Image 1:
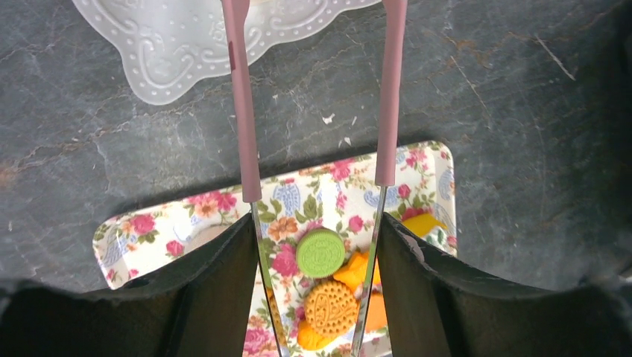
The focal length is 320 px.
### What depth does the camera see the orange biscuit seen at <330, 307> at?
approximately 287 millimeters

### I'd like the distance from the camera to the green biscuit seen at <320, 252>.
approximately 282 millimeters

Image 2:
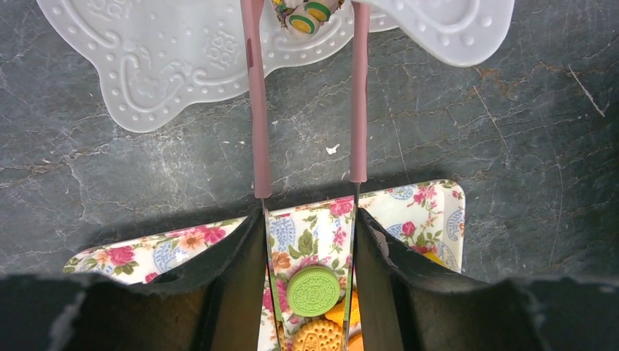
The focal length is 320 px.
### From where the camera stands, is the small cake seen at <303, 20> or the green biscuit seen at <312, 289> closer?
the small cake

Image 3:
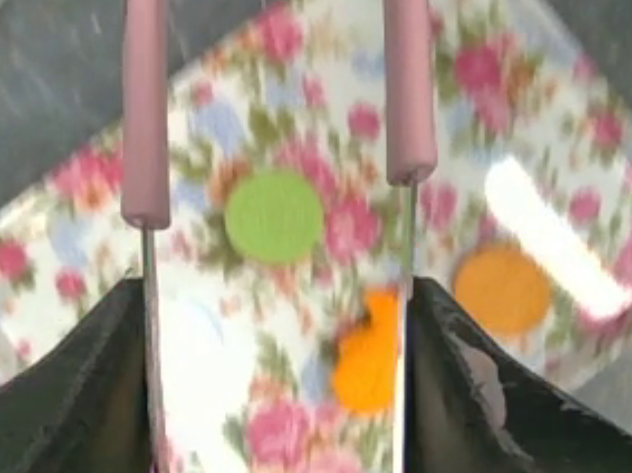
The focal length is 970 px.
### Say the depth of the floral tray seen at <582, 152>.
approximately 439 millimeters

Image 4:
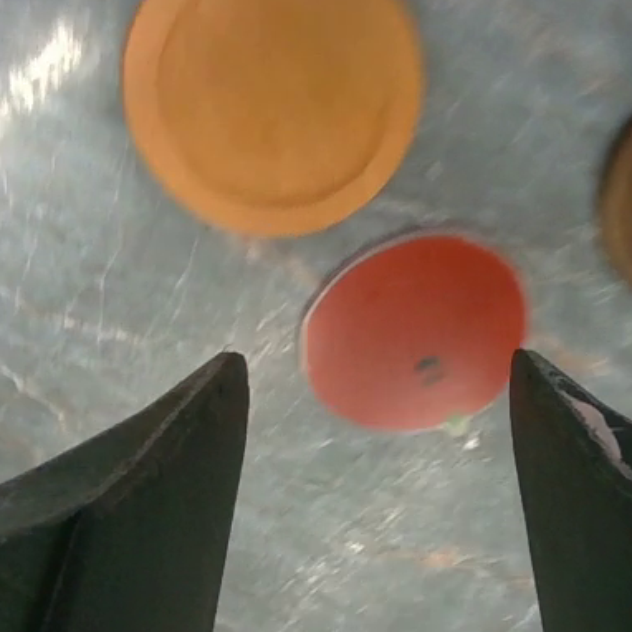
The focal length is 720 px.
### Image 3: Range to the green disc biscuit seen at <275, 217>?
approximately 440 millimeters

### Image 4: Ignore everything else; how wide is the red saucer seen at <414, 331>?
approximately 87 millimeters

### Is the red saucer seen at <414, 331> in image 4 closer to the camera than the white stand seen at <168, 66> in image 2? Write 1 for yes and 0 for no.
0

